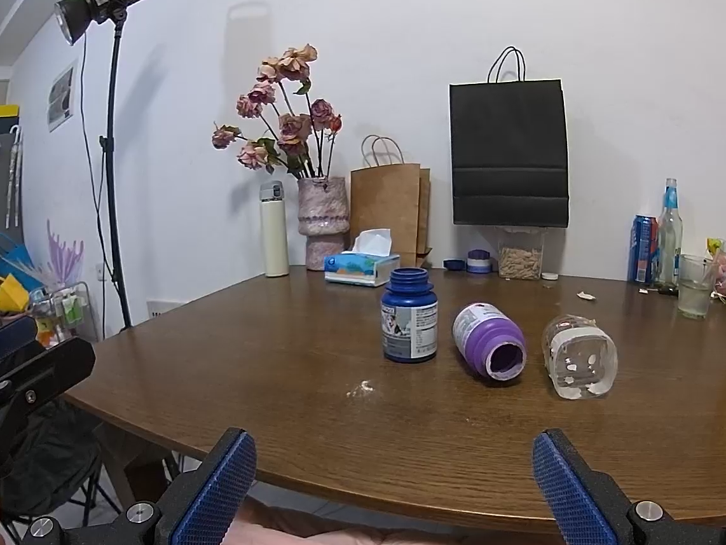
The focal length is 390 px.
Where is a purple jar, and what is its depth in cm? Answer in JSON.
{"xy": [490, 342], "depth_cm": 35.8}
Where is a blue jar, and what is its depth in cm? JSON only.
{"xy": [409, 299], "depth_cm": 41.0}
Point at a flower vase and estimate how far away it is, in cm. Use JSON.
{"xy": [324, 219], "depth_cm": 91.8}
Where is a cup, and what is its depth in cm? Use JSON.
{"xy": [695, 271], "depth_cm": 54.1}
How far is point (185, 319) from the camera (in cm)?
61.7
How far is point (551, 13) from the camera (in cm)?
68.2
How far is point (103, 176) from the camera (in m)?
1.292
